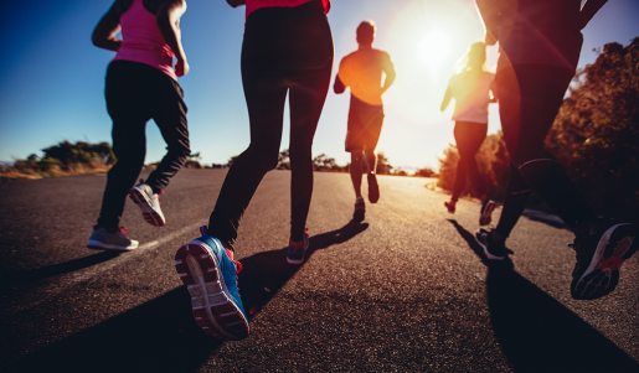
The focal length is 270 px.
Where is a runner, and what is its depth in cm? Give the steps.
Location: (364, 108)
Endpoints: (361, 219), (366, 21)
Size in pixels = sqrt((366 - 361)**2 + (219 - 21)**2) = 198 px
Physical size ~ 159.1 cm
Depth = focal length * physical size / size in pixels = 270 * 159.1 / 198 = 217.0 cm
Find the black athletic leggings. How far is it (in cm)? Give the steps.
Location: (527, 143)
Endpoints: (526, 65), (571, 228)
Size in pixels = sqrt((571 - 526)**2 + (228 - 65)**2) = 169 px
Physical size ~ 65.8 cm
Depth = focal length * physical size / size in pixels = 270 * 65.8 / 169 = 105.1 cm
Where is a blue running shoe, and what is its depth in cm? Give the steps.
Location: (212, 288)
Endpoints: (200, 228), (232, 340)
Size in pixels = sqrt((232 - 200)**2 + (340 - 228)**2) = 116 px
Physical size ~ 28.3 cm
Depth = focal length * physical size / size in pixels = 270 * 28.3 / 116 = 65.9 cm
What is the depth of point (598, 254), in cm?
80.6
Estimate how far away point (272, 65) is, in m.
0.922
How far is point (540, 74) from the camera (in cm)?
102.7
